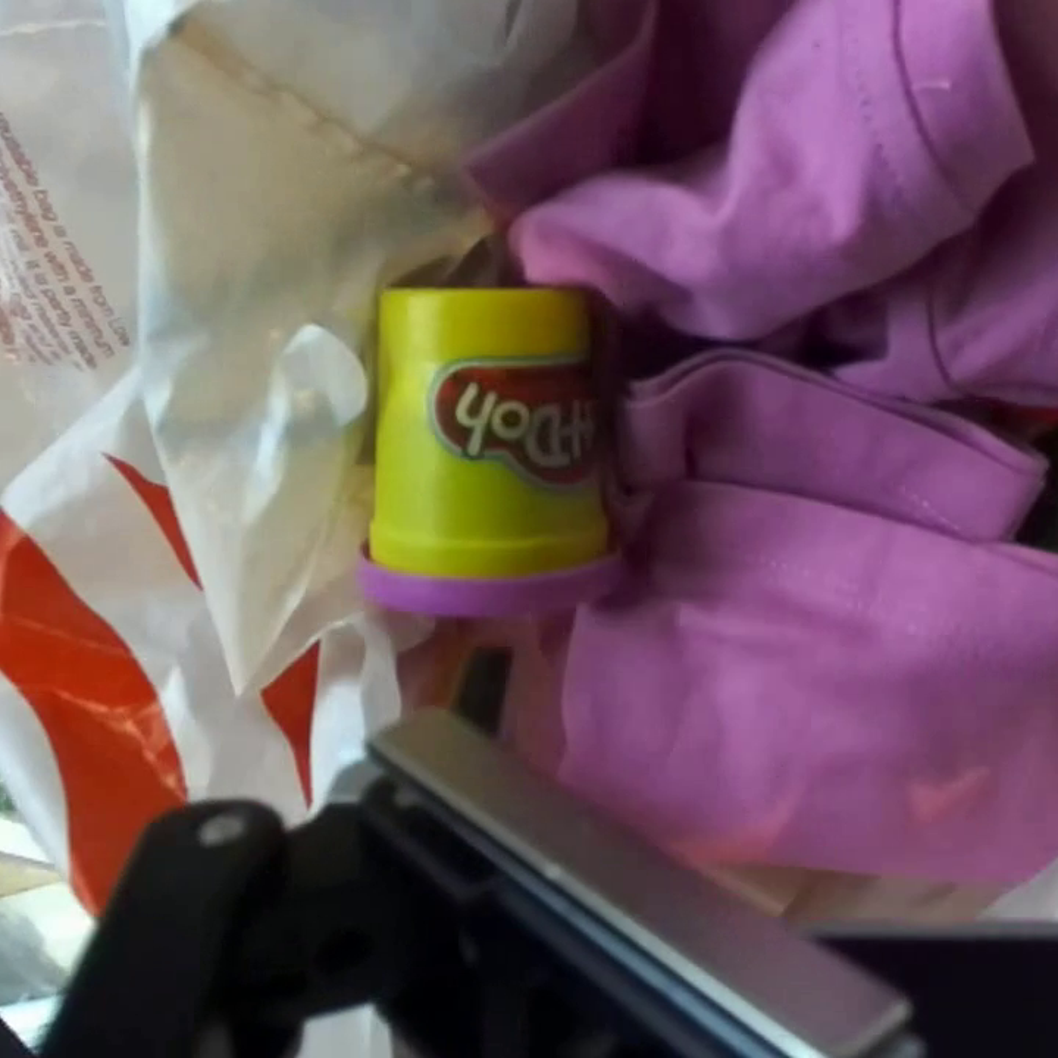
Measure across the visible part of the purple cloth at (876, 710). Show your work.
Real size ~ 8.3 cm
Edge pixels: (828, 868), (966, 423)
Size in the image = sqrt((966 - 828)**2 + (868 - 423)**2) = 466 px
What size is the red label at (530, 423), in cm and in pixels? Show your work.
Real size ~ 2.7 cm
Edge pixels: (434, 423), (594, 423)
Size in the image = 594 - 434 = 160 px
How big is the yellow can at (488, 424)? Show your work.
Real size ~ 4.7 cm
Edge pixels: (488, 290), (488, 579)
Size in the image = 579 - 290 = 289 px
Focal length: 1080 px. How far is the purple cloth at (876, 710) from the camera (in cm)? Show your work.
Distance = focal length * real size / size in the image = 1080 * 8.3 / 466 = 19.2 cm
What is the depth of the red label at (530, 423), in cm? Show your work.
Distance = focal length * real size / size in the image = 1080 * 2.7 / 160 = 18.2 cm
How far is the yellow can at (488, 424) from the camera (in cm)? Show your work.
Distance = focal length * real size / size in the image = 1080 * 4.7 / 289 = 17.6 cm
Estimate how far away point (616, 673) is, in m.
0.19
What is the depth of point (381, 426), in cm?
18.4
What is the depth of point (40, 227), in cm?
25.5
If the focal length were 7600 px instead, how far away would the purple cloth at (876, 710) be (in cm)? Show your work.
Distance = focal length * real size / size in the image = 7600 * 8.3 / 466 = 135.4 cm
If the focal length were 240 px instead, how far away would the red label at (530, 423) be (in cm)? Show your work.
Distance = focal length * real size / size in the image = 240 * 2.7 / 160 = 4.0 cm
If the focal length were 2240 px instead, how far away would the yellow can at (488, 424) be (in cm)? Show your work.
Distance = focal length * real size / size in the image = 2240 * 4.7 / 289 = 36.4 cm
